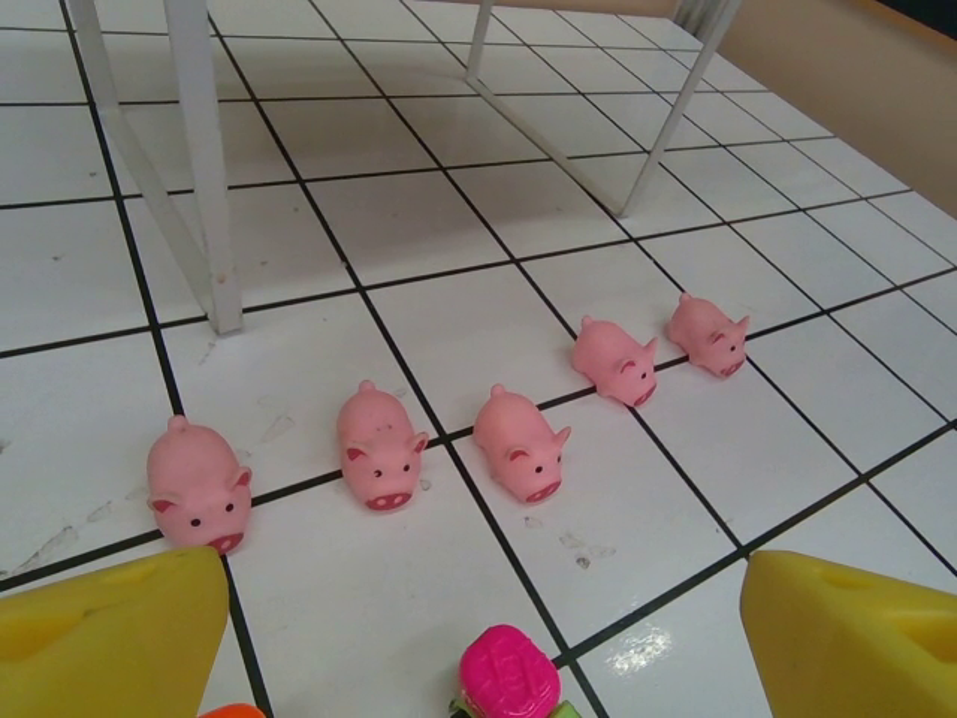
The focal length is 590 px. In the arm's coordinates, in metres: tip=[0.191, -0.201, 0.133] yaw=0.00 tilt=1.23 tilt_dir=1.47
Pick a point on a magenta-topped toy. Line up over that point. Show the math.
Magenta-topped toy: pixel (510, 673)
Going straight down, the gripper lands: below the picture
Error right in the picture ≈ 0.033 m
Error up in the picture ≈ 0.013 m
Picture right, in the arm's axes = (cos(yaw), sin(yaw)) = (cos(0.00), sin(0.00)) = (1.000, 0.000)
Picture up, in the arm's axes = (-sin(yaw), cos(yaw)) = (0.000, 1.000)
Move = error right · picture right + error up · picture up = 0.033 · (1.000, 0.000) + 0.013 · (0.000, 1.000) = (0.033, 0.013) m
Target = tip + move = (0.191, -0.201) + (0.033, 0.013) = (0.224, -0.188) m
Distance to move = √(0.033² + 0.013²) = 0.035 m
Lined up before moving (within 0.02 m)? 0.035 ≥ 0.02, so no
